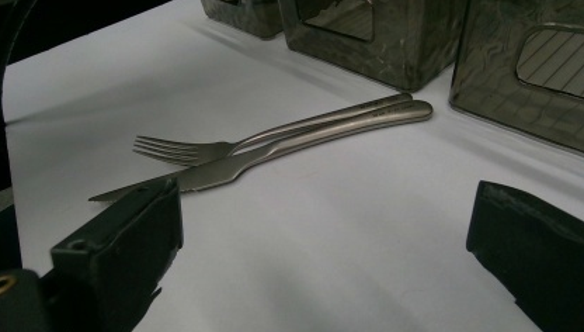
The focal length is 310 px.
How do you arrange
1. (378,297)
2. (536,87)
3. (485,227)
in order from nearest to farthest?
(485,227) → (378,297) → (536,87)

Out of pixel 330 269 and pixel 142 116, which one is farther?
pixel 142 116

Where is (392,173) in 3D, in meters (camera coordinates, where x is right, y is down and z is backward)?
(0.057, 0.004, -0.172)

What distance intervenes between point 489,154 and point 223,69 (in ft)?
0.789

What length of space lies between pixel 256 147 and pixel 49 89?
30.7cm

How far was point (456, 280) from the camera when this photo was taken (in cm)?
12.7

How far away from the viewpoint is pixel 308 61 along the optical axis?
0.281m

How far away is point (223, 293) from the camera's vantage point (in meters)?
0.144

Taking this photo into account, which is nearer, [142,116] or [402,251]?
[402,251]

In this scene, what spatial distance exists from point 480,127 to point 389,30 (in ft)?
0.280

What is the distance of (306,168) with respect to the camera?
0.621 feet

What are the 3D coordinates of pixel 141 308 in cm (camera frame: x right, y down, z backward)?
(-3.3, 3.1, -6.7)

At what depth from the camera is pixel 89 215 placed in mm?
197

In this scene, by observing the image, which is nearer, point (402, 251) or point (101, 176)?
point (402, 251)

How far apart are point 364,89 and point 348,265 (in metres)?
0.142

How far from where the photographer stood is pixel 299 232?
0.158 meters

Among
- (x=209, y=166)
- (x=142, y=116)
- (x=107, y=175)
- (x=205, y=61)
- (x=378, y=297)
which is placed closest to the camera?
(x=378, y=297)

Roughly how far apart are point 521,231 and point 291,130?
159mm

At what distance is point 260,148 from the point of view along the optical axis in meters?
0.204

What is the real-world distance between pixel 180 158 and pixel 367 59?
6.12 inches

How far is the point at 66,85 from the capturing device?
1.167 ft

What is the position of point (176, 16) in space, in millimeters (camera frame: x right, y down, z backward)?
(-173, -223, -453)

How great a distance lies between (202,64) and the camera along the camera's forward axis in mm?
322
